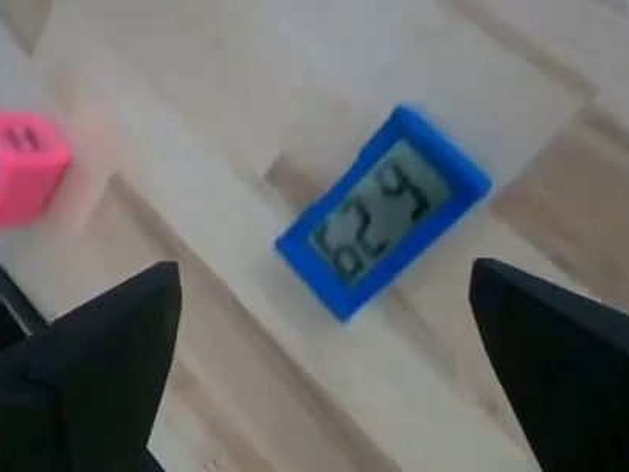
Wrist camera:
Question: If the pink charger block seen at column 14, row 154 is the target, which direction of camera turn would correct the aim, left or right?
Answer: Left.

Question: Would a leftward sideways sweep of the gripper, in the camera's view, be the direction that could clip the pink charger block seen at column 14, row 154?
Answer: Yes.

